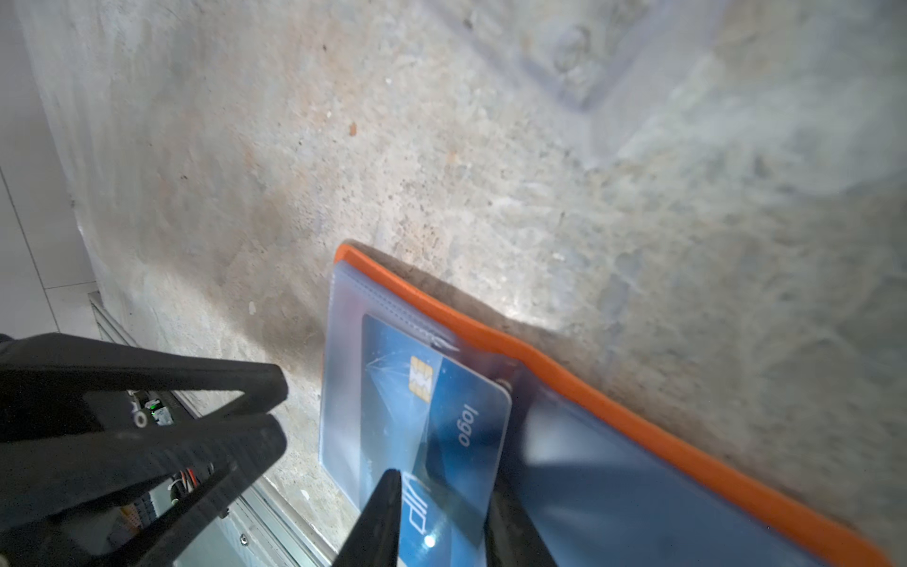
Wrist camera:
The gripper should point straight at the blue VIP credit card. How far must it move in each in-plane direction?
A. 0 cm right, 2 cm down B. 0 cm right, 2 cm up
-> B.
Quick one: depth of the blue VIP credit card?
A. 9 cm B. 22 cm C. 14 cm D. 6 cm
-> A.
